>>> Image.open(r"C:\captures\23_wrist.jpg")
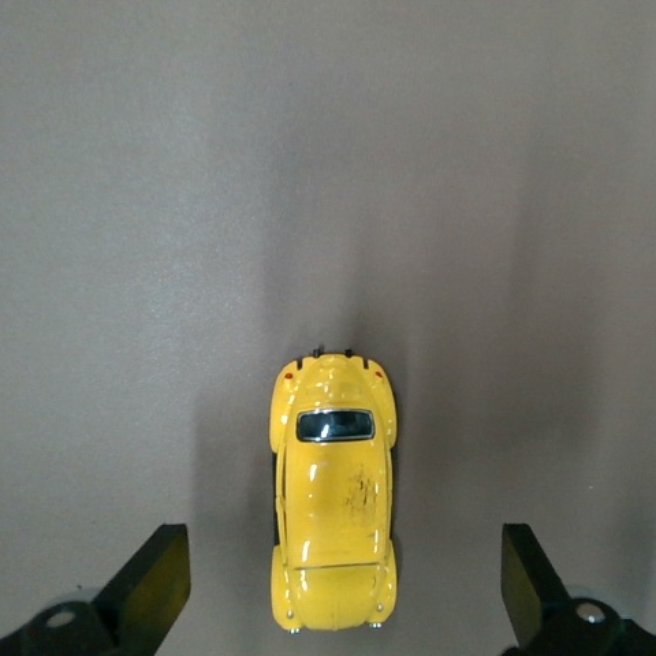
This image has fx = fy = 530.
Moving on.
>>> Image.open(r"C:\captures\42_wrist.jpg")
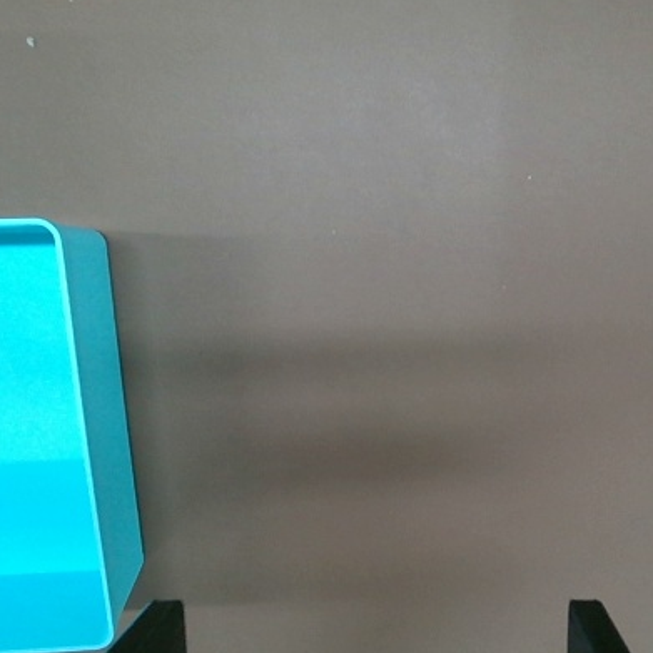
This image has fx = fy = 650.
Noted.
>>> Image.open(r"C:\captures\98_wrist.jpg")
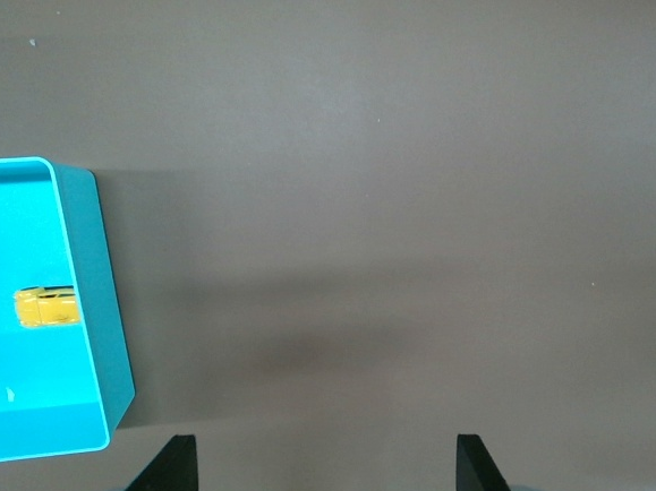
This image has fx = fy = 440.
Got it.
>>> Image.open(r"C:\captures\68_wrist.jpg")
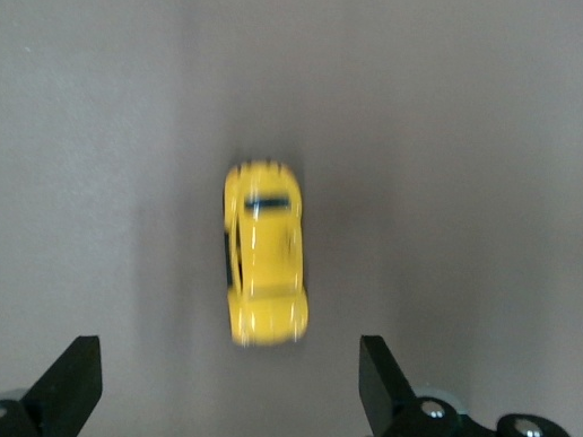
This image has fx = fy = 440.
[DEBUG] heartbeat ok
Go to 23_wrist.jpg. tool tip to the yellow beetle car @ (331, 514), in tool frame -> 0.5cm to the left, 0.5cm up and 0.2cm forward in the hand's frame.
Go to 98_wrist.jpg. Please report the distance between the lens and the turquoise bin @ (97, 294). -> Estimated at 49.4cm.
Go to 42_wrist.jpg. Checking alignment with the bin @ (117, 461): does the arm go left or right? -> Left, judging by the image.
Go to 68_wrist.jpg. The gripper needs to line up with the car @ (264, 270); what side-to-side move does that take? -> My estimate is 1.3cm to the right.
